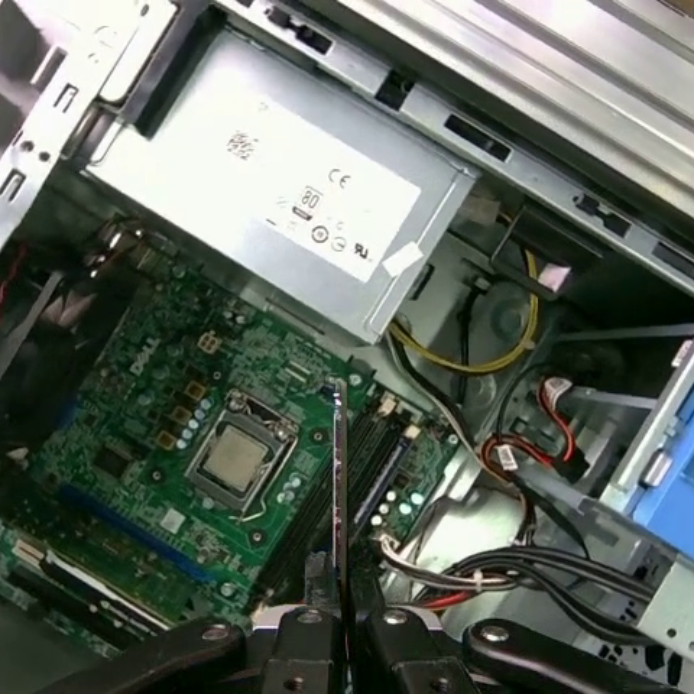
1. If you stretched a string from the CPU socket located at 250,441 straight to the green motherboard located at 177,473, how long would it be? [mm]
52 millimetres
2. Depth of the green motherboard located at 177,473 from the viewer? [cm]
36.4 centimetres
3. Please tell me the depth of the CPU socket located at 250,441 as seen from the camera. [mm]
359 millimetres
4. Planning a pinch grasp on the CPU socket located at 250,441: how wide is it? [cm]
4.9 centimetres
